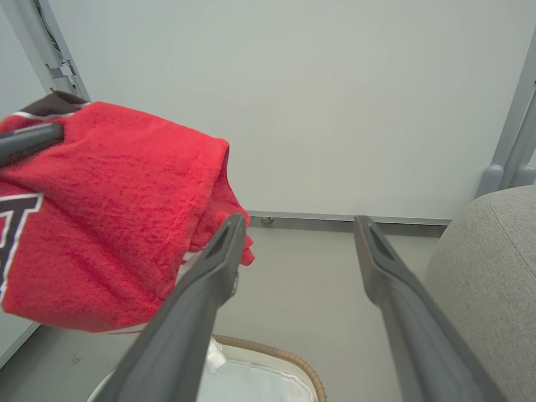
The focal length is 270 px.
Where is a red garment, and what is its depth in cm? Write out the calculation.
Pixel: (112, 204)
Edge pixels: (83, 329), (136, 110)
Size in the image = sqrt((136 - 83)**2 + (329 - 110)**2) = 225 px
Real size ~ 14.0 cm
Depth = focal length * real size / size in the image = 270 * 14.0 / 225 = 16.8 cm
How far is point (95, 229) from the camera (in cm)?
15.3
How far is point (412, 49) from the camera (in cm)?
48.7
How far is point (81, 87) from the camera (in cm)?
64.4
